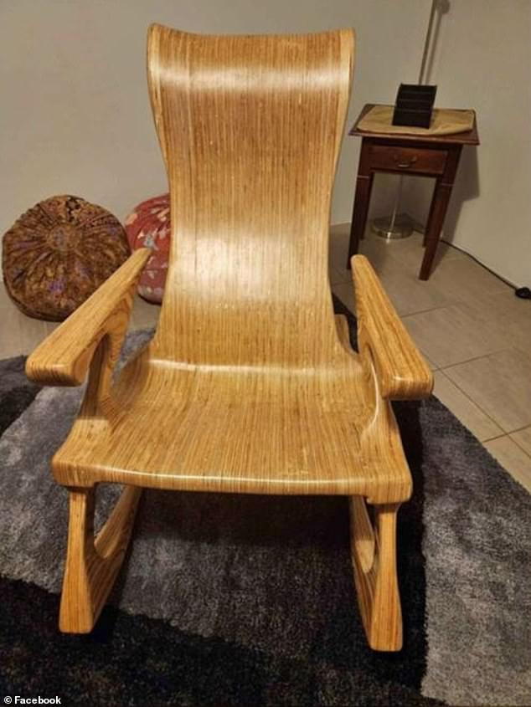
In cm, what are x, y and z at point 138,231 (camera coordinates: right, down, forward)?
(-44, -43, 166)

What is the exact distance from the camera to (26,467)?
1105 mm

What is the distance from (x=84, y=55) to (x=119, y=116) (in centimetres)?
20

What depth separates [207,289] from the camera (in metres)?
0.98

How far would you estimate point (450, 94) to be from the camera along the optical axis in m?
1.96

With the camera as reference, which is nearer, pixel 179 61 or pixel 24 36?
pixel 179 61

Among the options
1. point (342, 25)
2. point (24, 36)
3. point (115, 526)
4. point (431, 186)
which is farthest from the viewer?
point (431, 186)

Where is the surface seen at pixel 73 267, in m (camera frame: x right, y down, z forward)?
(-0.61, -0.27, 1.52)

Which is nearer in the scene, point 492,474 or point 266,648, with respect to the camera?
point 266,648

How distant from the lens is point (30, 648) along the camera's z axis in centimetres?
80

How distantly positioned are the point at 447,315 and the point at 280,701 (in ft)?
4.33

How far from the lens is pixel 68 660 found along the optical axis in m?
0.79

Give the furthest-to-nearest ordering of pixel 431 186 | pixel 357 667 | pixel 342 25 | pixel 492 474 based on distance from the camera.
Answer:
pixel 431 186 → pixel 342 25 → pixel 492 474 → pixel 357 667

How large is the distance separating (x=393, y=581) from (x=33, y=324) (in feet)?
4.53

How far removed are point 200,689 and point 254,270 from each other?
0.75 metres

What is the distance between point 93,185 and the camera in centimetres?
180

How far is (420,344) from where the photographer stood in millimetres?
1552

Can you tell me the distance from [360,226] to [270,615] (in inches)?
54.7

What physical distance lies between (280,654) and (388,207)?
203 cm

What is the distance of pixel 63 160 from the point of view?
1715 mm

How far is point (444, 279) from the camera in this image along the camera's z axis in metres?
1.89

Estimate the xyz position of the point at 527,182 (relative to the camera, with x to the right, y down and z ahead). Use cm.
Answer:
(93, -61, 170)

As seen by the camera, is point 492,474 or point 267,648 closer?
point 267,648
